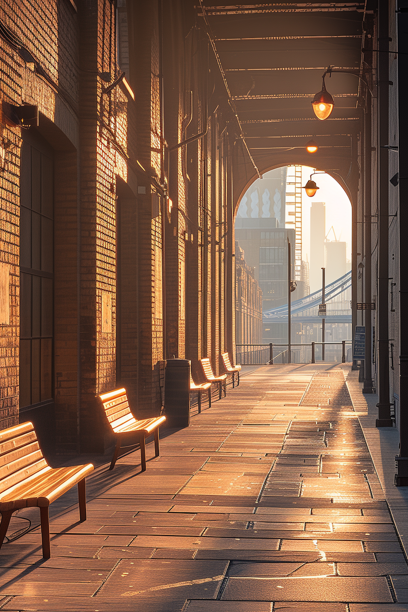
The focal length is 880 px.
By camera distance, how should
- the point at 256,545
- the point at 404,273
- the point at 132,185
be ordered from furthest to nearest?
the point at 132,185
the point at 404,273
the point at 256,545

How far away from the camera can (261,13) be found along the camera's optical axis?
18359 mm

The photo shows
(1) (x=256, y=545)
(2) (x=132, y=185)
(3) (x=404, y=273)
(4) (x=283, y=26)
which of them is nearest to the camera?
(1) (x=256, y=545)

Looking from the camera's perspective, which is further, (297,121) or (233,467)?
(297,121)

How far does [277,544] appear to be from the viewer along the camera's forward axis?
600cm

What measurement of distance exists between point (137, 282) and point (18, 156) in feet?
18.4

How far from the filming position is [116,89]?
11.0 meters

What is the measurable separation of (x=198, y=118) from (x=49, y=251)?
37.4ft

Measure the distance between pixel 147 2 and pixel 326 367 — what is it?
22734 millimetres

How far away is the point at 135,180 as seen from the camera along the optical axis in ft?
41.5

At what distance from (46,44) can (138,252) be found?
15.9 ft

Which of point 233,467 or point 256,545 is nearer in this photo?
point 256,545

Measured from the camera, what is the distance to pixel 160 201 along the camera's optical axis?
46.3 ft

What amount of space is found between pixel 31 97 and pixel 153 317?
5662 mm

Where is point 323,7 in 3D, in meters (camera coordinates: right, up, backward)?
(2.39, 5.96, -17.79)

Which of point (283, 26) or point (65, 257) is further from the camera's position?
point (283, 26)

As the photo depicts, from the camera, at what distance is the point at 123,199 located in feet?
42.1

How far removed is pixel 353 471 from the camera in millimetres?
9246

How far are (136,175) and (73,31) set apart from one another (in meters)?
3.35

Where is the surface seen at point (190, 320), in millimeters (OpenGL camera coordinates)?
(-294, -307, -19105)

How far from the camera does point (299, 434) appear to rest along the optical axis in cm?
1245

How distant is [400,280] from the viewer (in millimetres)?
8390

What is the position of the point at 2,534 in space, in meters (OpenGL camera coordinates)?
(-1.25, -1.41, -5.44)
